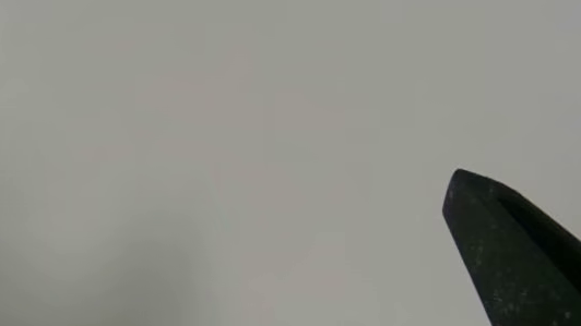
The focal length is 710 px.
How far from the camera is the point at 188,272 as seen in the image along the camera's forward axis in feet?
0.90

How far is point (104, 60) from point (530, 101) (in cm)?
18.0

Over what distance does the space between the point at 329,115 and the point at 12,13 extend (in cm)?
15.9

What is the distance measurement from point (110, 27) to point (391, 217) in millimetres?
153

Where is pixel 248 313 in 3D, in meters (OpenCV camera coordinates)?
(-0.016, 0.057, 0.267)

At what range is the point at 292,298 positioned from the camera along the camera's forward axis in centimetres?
27.1

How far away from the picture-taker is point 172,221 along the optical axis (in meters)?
0.28

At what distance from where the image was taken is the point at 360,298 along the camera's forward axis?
27.3 cm

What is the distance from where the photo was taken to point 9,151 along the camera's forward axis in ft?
0.96

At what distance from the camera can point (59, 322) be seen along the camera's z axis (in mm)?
261

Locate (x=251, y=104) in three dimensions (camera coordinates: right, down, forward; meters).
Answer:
(-0.018, -0.025, 0.309)

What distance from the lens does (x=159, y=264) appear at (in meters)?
0.27

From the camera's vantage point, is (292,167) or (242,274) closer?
(242,274)

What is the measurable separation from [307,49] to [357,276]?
0.346 feet

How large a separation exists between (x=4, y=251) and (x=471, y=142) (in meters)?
0.19

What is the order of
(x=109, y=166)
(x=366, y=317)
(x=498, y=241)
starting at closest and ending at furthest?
1. (x=498, y=241)
2. (x=366, y=317)
3. (x=109, y=166)

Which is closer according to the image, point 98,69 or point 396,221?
point 396,221

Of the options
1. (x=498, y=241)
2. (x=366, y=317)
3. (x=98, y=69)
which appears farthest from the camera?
(x=98, y=69)

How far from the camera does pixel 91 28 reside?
1.062ft

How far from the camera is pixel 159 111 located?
0.30 meters

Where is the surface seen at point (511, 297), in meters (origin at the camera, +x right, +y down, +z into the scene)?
(0.032, 0.020, 0.113)

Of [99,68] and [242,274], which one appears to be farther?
[99,68]

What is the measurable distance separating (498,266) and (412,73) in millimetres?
210
